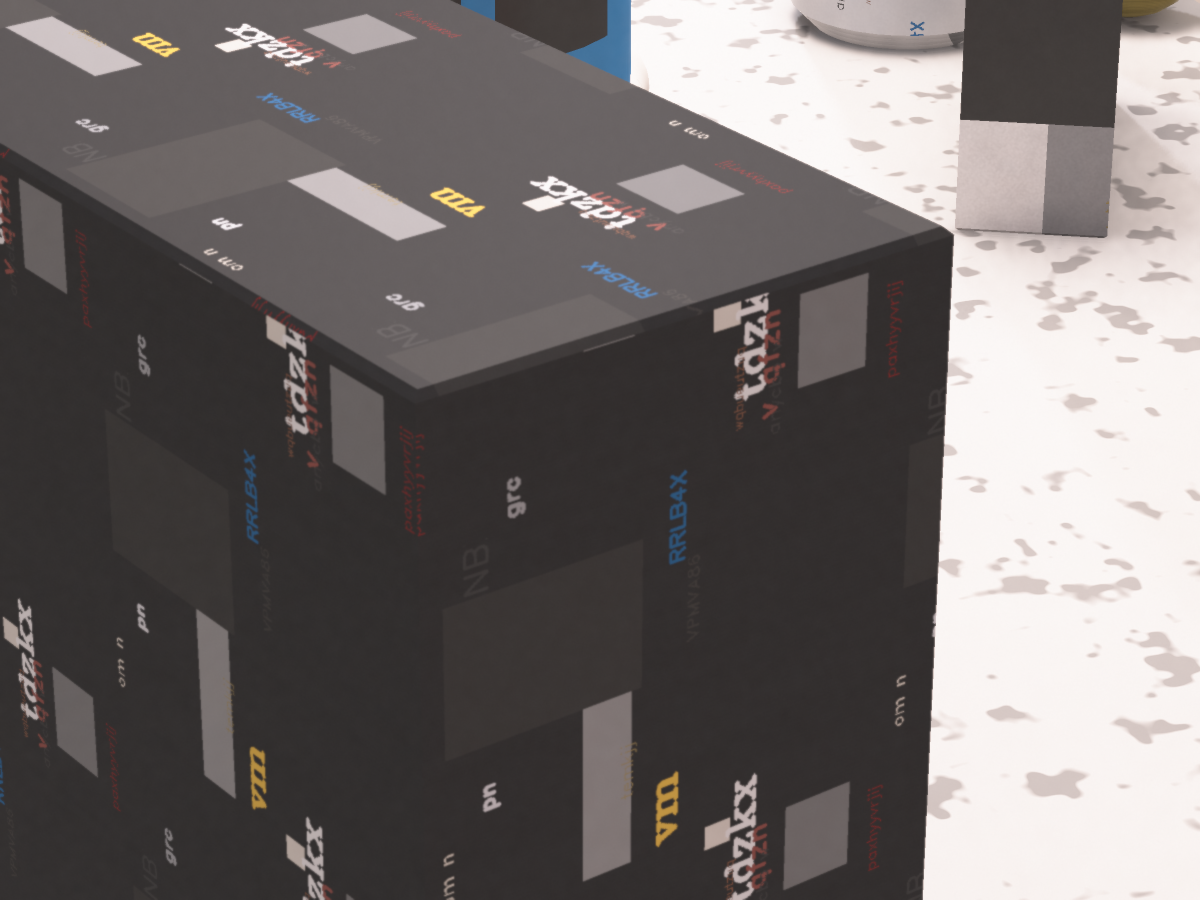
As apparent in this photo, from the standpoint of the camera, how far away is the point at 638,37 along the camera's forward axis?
1.021 m

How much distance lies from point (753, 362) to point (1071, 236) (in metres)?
0.573

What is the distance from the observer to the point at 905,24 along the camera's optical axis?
39.53 inches

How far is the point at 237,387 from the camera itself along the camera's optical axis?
1.104ft

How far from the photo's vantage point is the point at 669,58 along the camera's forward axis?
100.7cm

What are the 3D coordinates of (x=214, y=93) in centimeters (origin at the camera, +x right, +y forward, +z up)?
(-3.8, 37.5, 3.5)

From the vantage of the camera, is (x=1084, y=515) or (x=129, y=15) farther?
(x=1084, y=515)

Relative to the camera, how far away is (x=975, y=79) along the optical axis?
0.884 meters

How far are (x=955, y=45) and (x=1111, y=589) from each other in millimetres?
308

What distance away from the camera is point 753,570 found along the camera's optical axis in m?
0.345

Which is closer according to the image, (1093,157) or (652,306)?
(652,306)

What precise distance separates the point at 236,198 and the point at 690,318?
48mm

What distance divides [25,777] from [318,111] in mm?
78

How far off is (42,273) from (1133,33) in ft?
2.293

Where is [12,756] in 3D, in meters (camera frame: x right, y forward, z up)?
(-0.061, 0.397, -0.032)

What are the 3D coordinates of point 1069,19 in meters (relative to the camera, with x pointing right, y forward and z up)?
(0.108, 0.875, 0.099)

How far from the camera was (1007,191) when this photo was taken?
0.895 m

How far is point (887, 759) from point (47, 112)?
0.103m

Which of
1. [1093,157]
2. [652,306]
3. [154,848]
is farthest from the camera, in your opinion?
[1093,157]

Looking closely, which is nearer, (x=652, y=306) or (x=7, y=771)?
(x=652, y=306)

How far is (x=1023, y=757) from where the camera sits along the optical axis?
2.239 feet

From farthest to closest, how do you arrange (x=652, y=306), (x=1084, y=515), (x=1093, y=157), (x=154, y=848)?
(x=1093, y=157), (x=1084, y=515), (x=154, y=848), (x=652, y=306)

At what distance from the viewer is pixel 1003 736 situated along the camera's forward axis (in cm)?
68.9
